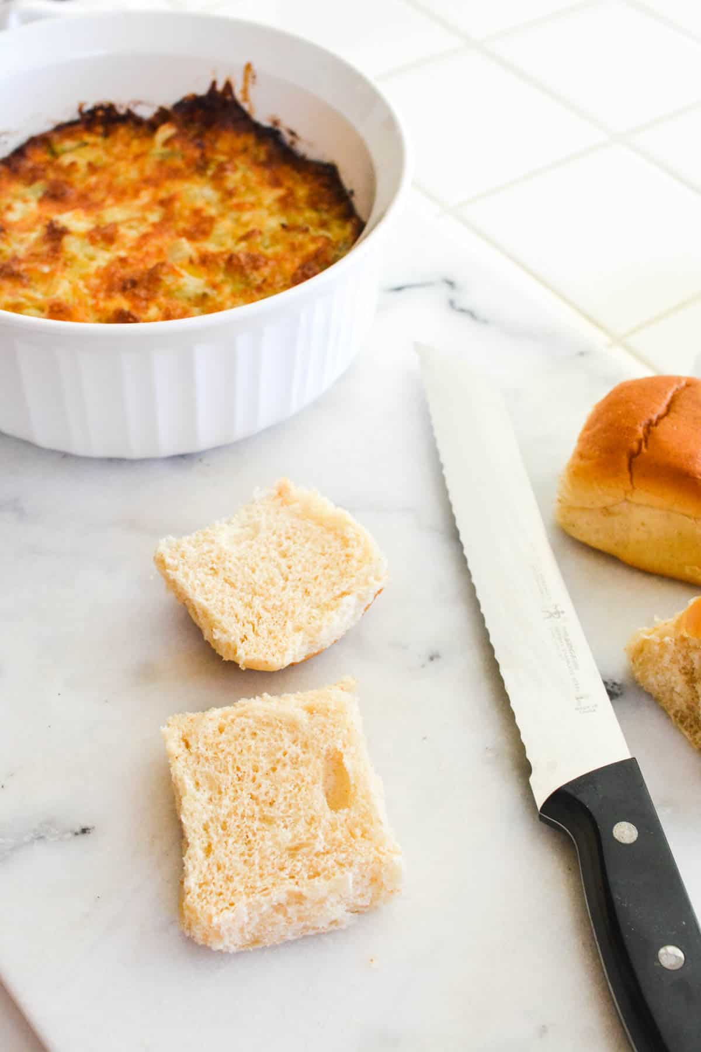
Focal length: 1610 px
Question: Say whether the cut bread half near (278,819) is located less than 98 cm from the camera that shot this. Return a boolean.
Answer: true

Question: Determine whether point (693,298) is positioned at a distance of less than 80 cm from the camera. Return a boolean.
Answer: true

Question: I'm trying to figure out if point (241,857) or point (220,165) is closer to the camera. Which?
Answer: point (241,857)

